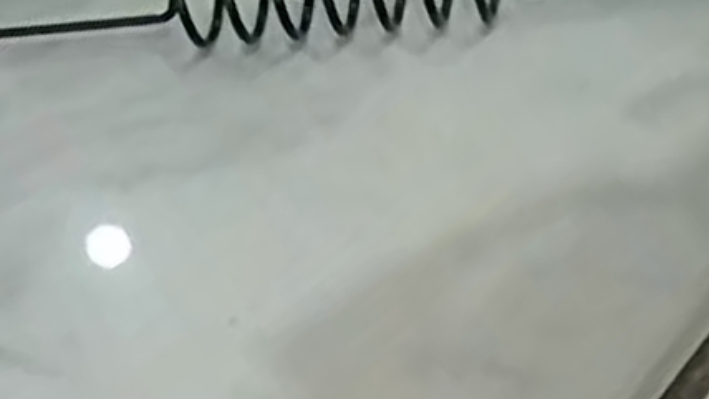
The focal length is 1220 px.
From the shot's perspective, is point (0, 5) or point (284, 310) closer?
point (284, 310)

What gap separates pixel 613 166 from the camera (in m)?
0.200

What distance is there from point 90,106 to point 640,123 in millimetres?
93

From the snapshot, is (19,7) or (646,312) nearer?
(646,312)

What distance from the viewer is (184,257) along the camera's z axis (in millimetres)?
199

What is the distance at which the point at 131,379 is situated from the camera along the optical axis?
0.193m

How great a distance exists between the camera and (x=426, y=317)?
192 mm

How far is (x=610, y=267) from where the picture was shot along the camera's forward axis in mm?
193

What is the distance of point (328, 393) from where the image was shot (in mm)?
188

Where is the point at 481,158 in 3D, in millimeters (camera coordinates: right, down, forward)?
(21, -7, 201)

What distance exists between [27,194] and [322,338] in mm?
56

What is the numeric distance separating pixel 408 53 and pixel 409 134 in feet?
0.049

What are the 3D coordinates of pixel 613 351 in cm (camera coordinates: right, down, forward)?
(4.0, 2.3, 18.7)

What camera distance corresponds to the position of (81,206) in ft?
0.671

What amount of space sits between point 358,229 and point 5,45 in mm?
70

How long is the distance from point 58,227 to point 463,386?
0.236ft

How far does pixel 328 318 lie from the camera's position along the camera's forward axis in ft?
0.632

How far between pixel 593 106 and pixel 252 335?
0.068 m

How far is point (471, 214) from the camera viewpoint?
0.198m

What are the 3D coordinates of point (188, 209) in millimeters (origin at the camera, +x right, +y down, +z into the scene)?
(-27, 2, 202)
